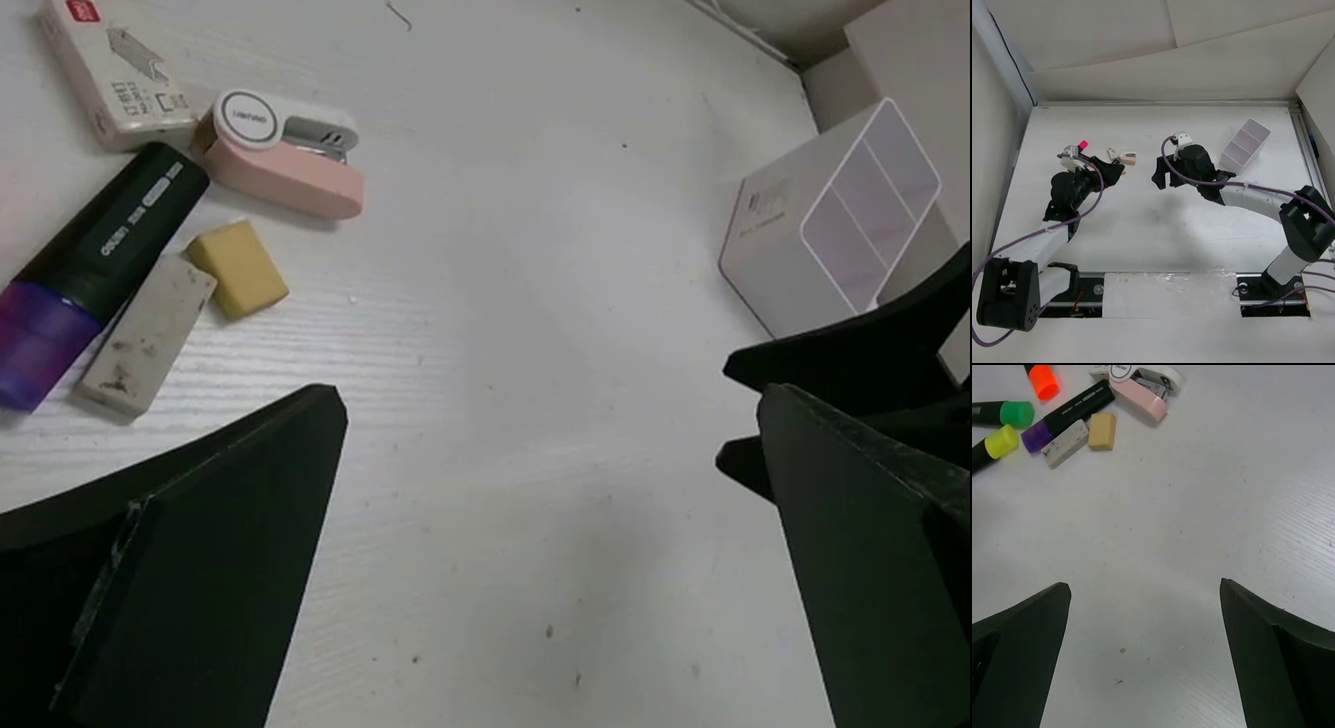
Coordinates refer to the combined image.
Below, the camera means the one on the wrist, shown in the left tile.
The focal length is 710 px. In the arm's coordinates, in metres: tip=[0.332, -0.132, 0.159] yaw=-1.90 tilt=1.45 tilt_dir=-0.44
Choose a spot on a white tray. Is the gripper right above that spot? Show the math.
White tray: at (832, 221)
Where the gripper would land: (262, 522)
Gap right in the picture ~ 0.346 m
Gap up in the picture ~ 0.269 m
Picture right, in the arm's axes = (cos(yaw), sin(yaw)) = (cos(-1.90), sin(-1.90)) = (-0.323, -0.946)
Picture up, in the arm's axes = (-sin(yaw), cos(yaw)) = (0.946, -0.323)
Move = gap right * picture right + gap up * picture up = 0.346 * (-0.323, -0.946) + 0.269 * (0.946, -0.323) = (0.143, -0.414) m
Goal = tip + move = (0.332, -0.132) + (0.143, -0.414) = (0.475, -0.546) m
Distance to move = sqrt(0.143**2 + (-0.414)**2) = 0.438 m
Lined up (within 0.02 m)? 0.438 >= 0.02, so no
